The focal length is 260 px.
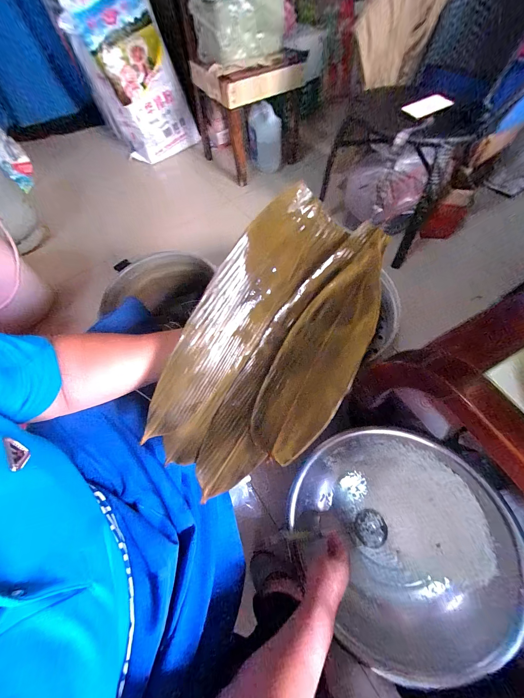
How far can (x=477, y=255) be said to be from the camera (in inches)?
42.39

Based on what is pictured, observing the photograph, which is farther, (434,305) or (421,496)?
(434,305)

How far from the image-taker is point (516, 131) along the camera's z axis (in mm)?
925

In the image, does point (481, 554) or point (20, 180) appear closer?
point (481, 554)

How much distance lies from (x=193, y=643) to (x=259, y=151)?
1634mm

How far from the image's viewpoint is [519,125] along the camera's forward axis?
0.903 m

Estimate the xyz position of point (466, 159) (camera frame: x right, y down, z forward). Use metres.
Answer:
(0.712, -0.662, 0.896)

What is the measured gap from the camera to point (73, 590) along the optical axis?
0.190 m

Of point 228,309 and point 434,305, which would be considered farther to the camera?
point 434,305

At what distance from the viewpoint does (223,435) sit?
319 mm

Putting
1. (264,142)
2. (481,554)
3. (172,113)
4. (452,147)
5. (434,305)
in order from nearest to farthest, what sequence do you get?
1. (481,554)
2. (452,147)
3. (434,305)
4. (264,142)
5. (172,113)

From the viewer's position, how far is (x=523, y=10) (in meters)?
0.676

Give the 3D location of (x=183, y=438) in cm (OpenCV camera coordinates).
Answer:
(-9.9, 11.2, 32.1)

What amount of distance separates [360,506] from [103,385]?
2.024 ft

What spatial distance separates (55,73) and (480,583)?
3.059 meters

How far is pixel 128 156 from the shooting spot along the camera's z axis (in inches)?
59.94

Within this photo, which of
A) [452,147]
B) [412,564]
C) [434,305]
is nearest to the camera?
[412,564]

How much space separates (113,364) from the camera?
336 mm

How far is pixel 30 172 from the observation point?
1505 mm

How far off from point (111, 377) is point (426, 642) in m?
0.684

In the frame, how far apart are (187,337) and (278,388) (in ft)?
0.418

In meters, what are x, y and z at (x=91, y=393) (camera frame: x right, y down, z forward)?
(-0.218, 0.057, 0.329)

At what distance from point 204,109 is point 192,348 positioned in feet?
4.929
